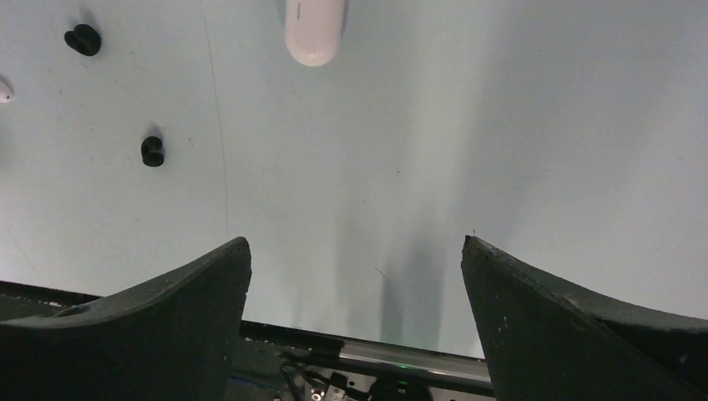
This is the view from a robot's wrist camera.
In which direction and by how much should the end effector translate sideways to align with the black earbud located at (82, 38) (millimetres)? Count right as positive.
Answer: -221
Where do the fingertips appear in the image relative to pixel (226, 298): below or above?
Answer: above
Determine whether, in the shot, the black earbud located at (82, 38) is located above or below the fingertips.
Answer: above
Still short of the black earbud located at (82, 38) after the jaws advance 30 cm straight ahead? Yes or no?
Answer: no
